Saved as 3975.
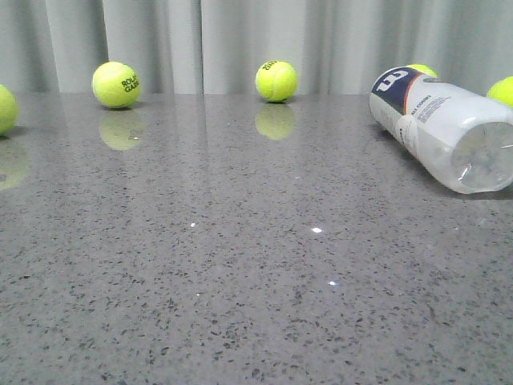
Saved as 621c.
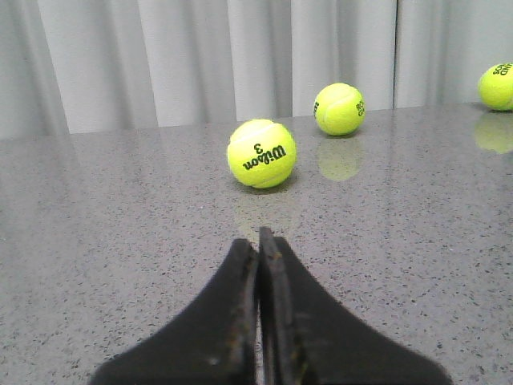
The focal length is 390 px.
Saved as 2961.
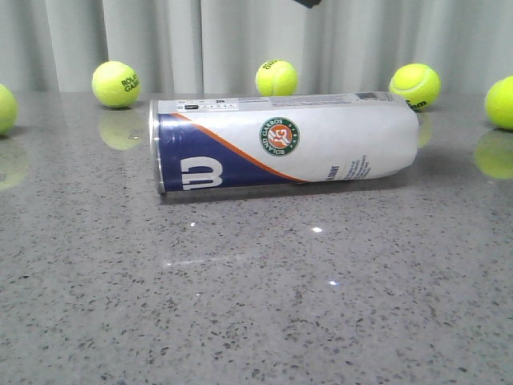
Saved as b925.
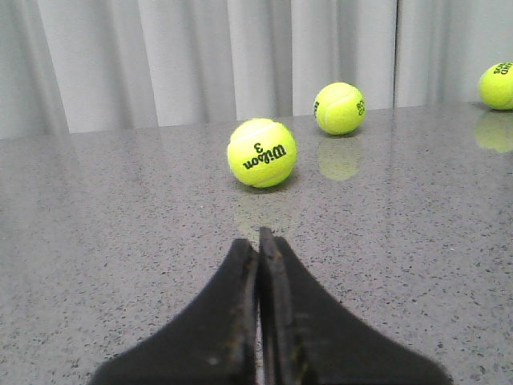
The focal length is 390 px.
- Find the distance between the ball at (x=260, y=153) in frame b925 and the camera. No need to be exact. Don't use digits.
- fifteen inches
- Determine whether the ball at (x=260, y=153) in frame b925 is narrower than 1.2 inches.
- no
